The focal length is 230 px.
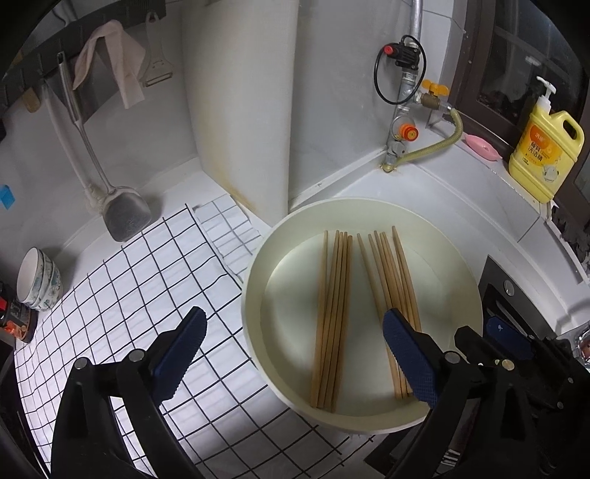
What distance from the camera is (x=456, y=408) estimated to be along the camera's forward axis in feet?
0.13

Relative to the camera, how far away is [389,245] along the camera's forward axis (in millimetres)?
321

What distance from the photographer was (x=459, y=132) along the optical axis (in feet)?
0.95

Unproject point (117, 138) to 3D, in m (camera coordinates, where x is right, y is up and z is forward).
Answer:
(-0.326, 0.199, 0.285)

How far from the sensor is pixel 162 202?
416 mm

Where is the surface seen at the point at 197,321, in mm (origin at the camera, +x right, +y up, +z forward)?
(-46, -36, 97)

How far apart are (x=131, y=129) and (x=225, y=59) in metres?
0.24

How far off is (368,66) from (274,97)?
0.19 metres

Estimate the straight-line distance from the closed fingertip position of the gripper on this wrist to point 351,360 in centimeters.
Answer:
15.5

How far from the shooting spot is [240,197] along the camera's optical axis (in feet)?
1.28

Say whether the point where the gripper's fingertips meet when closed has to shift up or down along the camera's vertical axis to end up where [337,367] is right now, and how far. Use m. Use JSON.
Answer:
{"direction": "down", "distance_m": 0.103}

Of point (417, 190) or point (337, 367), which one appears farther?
point (417, 190)

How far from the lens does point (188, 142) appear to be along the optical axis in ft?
1.34

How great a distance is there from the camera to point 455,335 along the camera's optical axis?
0.13 meters

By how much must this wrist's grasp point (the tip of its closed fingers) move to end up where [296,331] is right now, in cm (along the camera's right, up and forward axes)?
(0.2, -6.6, 12.2)

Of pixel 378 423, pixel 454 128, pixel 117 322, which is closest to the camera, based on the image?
pixel 378 423

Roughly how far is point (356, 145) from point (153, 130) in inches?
15.59

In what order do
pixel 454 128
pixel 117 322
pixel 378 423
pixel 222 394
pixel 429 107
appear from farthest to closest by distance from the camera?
pixel 454 128 > pixel 429 107 > pixel 117 322 > pixel 222 394 > pixel 378 423

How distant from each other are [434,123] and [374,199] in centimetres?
30.5

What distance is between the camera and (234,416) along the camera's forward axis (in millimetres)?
206

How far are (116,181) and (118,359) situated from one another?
0.33 m

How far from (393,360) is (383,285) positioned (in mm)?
102

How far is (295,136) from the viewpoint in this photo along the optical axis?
26.7 cm

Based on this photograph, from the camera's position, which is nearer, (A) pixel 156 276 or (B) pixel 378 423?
(B) pixel 378 423

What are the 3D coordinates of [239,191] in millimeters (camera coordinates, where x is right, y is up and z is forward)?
(-97, 96, 385)

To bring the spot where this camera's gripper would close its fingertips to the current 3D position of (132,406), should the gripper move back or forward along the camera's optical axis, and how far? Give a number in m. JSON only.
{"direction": "back", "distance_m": 0.090}
